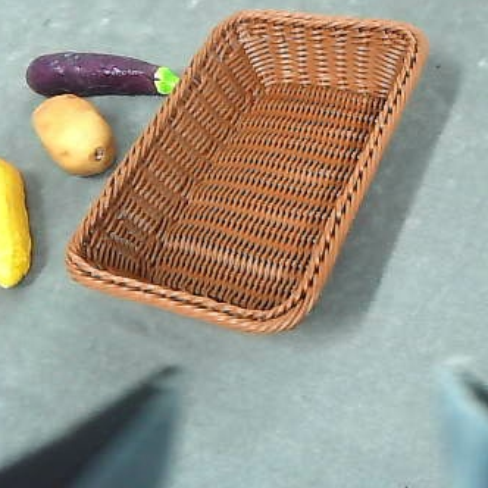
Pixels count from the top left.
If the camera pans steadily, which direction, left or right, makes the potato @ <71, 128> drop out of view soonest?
right
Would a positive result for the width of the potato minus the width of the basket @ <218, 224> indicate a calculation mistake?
yes
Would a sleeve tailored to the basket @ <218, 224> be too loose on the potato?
yes
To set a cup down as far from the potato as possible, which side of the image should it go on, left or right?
right
